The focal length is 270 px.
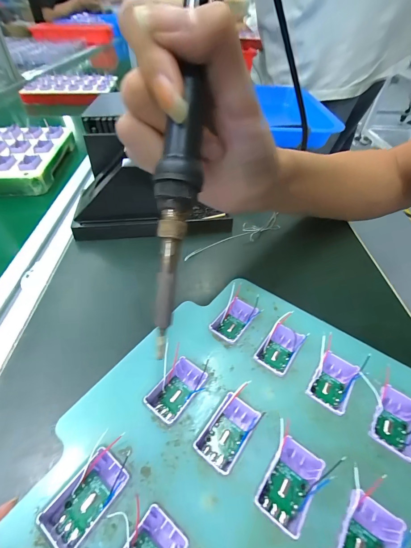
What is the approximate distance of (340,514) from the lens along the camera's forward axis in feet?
0.356

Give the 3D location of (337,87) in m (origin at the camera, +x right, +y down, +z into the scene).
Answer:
(0.292, -0.412, 0.591)

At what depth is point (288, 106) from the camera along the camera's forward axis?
623 millimetres

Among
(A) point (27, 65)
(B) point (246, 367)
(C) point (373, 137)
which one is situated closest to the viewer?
(B) point (246, 367)

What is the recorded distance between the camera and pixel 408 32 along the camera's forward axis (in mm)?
588

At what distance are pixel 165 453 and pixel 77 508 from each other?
0.040 m

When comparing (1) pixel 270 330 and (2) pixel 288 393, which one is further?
(1) pixel 270 330

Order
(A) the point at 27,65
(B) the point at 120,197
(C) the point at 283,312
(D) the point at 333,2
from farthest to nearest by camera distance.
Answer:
(A) the point at 27,65 → (D) the point at 333,2 → (B) the point at 120,197 → (C) the point at 283,312

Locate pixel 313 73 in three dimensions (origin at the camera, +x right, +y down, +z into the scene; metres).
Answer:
(0.238, -0.441, 0.590)

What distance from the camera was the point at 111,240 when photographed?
271 mm

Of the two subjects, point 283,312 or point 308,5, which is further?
point 308,5

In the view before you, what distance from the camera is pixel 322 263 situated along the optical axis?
28.5cm

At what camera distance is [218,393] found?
13.9 cm

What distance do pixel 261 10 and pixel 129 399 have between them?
0.783 meters

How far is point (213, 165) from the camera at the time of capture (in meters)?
0.161

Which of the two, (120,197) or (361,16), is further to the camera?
(361,16)

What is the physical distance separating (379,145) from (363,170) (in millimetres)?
2587

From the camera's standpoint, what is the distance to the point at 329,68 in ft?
1.890

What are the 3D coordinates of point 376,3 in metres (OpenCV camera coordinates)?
(0.334, -0.528, 0.524)

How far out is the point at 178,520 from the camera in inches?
4.11

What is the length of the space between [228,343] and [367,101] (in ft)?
2.866

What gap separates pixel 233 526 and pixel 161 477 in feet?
0.108

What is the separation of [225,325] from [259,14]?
0.737 metres
